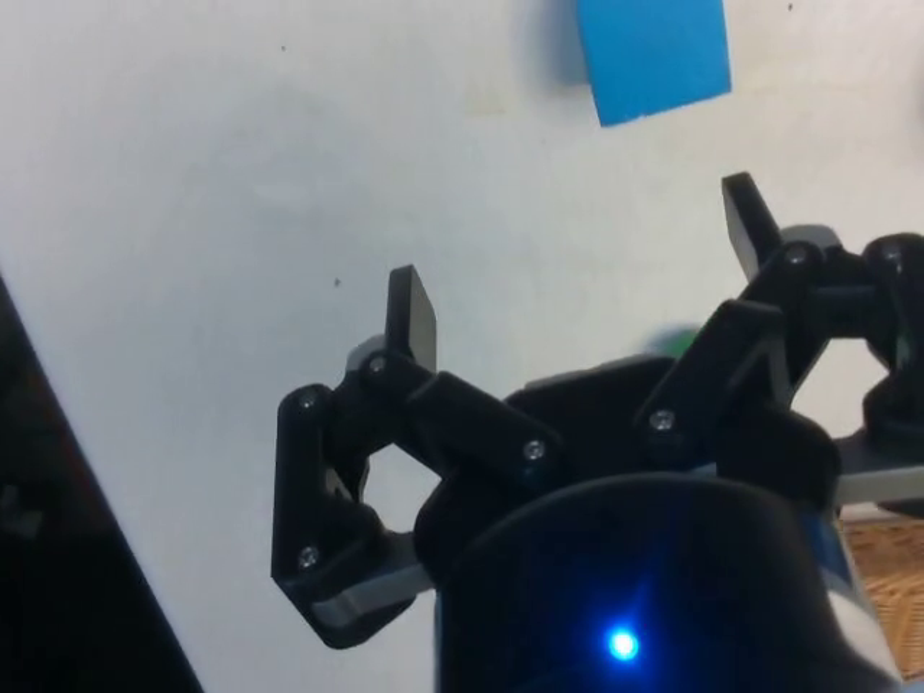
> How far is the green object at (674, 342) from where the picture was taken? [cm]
45.4
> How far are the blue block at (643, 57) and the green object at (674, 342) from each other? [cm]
17.3
